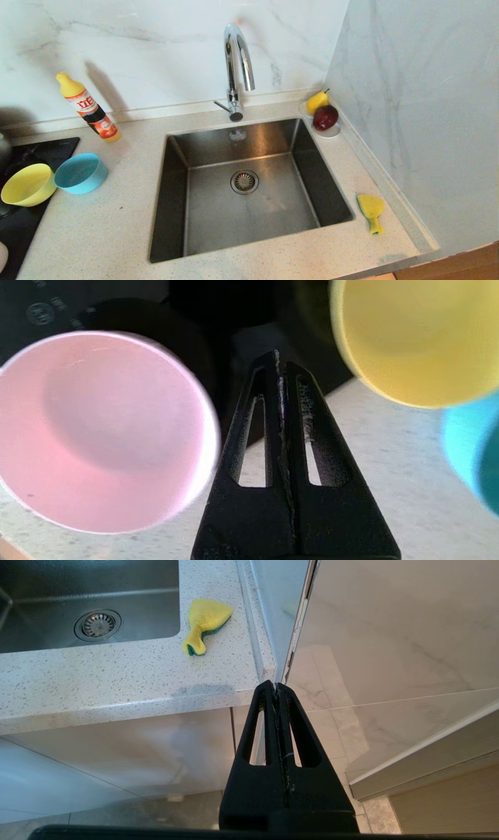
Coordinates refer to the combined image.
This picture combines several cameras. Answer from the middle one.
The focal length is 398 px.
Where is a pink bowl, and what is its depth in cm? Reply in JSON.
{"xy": [99, 432], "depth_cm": 26.2}
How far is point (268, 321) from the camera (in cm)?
24.5
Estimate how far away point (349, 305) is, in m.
0.229
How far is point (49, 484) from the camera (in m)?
0.241
